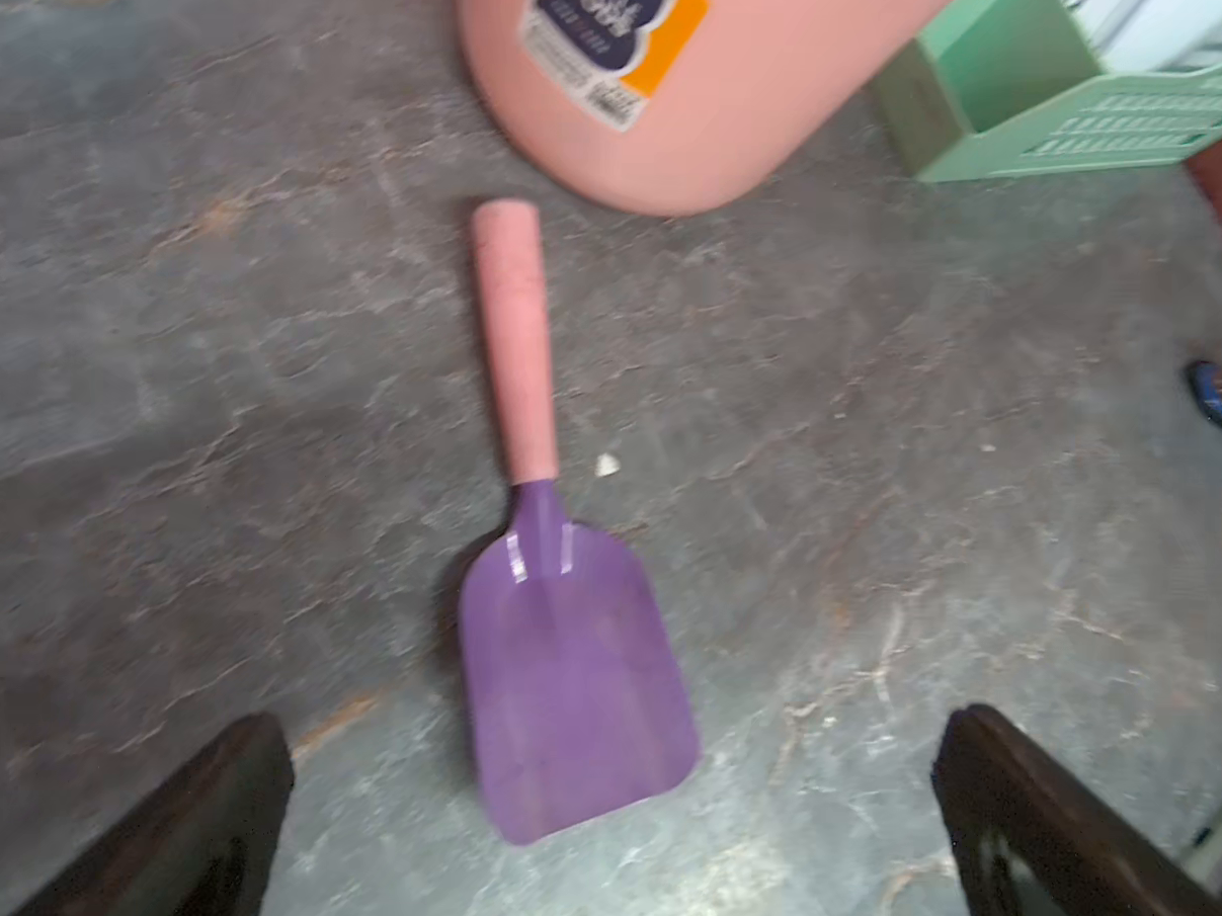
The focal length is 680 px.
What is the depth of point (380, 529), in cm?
23.3
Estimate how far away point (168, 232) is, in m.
0.242
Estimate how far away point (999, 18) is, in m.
0.423
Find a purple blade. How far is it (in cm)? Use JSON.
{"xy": [584, 726], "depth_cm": 22.2}
